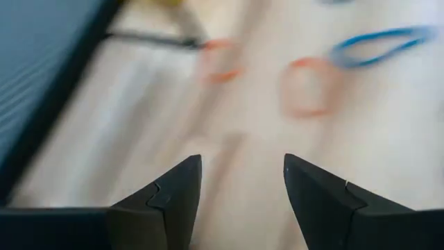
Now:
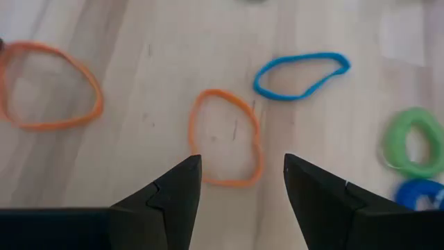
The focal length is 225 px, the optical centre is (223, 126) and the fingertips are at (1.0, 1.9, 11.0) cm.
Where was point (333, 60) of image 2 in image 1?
[407, 34]
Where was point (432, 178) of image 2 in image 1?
out of view
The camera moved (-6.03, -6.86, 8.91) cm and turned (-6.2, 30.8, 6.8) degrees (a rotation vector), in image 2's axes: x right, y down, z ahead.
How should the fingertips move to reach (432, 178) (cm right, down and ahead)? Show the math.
Match in image 1: out of view, so can't triangulate
Estimated depth ≈ 16.2 cm
Right of the camera ≈ 15.2 cm
Down from the camera ≈ 3.7 cm
Offset = (right, down, depth) - fingertips = (15.2, 3.7, 16.2) - (1.0, 1.9, 11.0) = (14.2, 1.8, 5.2) cm
Would the fingertips close on that exact spot? no
